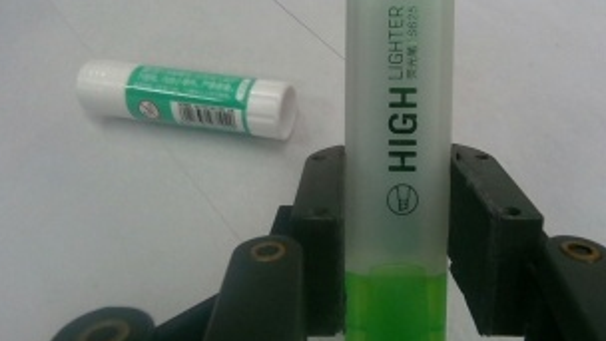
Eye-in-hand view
the glue stick at (184, 98) tip-to-tip length: 3.8 inches
the glue stick at (184, 98) grasp width: 1.0 inches
farther from camera (the highlighter at (399, 118) vs the glue stick at (184, 98)): The glue stick
